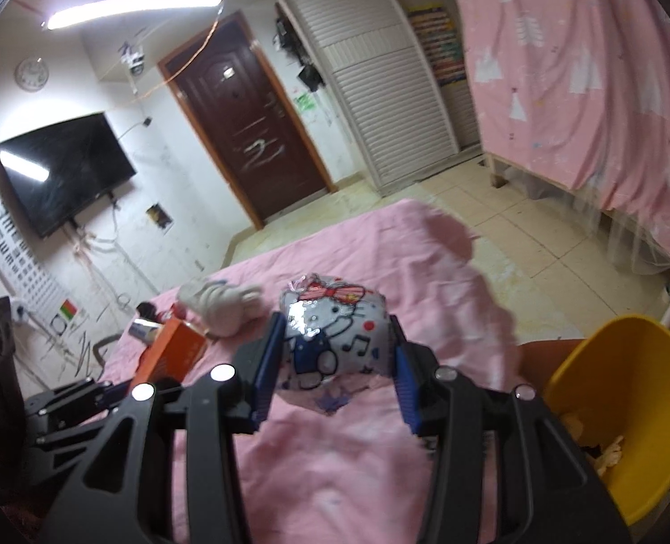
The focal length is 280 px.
> Checking: how far is point (401, 207) from my camera right now?
approximately 0.34 meters
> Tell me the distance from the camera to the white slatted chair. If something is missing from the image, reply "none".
none
> Pick the nearer of point (145, 242) and point (195, 71).
point (145, 242)
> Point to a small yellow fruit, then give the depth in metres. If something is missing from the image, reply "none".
none
